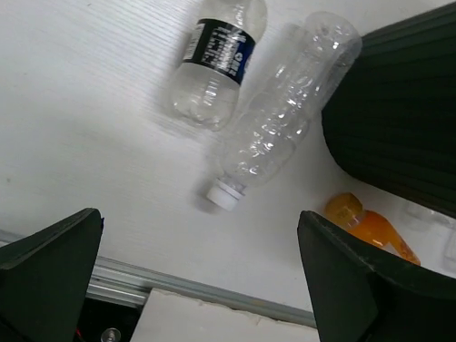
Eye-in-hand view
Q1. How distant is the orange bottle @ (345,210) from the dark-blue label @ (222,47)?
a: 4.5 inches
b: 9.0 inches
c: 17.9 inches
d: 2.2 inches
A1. b: 9.0 inches

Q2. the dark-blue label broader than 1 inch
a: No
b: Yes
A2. b: Yes

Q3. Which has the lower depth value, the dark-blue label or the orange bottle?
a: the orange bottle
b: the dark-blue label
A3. b: the dark-blue label

